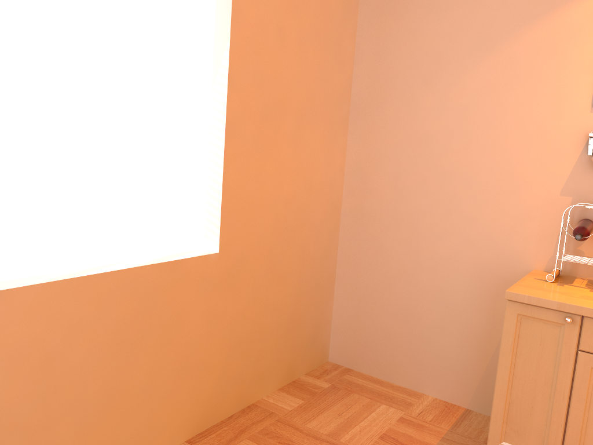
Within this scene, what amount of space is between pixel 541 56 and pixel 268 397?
2.35 m

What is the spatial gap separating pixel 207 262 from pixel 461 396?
5.62ft

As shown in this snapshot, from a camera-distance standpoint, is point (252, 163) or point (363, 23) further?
point (363, 23)

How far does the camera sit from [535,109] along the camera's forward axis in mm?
2659

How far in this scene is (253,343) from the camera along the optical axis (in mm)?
2785

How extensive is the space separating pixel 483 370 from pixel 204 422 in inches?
61.7

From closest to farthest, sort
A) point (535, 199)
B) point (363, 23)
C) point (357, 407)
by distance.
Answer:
point (535, 199)
point (357, 407)
point (363, 23)

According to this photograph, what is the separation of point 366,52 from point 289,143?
87 centimetres

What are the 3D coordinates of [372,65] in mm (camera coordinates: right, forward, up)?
(467, 3171, 967)

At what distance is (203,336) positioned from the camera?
8.05ft

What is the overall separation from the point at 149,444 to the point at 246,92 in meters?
1.67

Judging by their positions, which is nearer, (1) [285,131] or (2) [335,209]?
(1) [285,131]

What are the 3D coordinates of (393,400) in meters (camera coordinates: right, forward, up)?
(0.57, 3.02, -1.04)

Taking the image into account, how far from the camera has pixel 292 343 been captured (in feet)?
10.2

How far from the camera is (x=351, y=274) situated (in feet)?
11.0

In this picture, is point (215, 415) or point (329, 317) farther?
point (329, 317)

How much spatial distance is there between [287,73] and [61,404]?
185 centimetres

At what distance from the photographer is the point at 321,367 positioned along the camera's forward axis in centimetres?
341

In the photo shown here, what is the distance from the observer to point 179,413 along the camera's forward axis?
2391 millimetres

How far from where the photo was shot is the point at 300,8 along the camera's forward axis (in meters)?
2.72

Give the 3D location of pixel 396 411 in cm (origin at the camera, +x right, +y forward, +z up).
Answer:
(56, 289, -106)

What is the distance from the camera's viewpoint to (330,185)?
3219 millimetres

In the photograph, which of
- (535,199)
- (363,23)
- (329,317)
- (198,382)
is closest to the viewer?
(198,382)
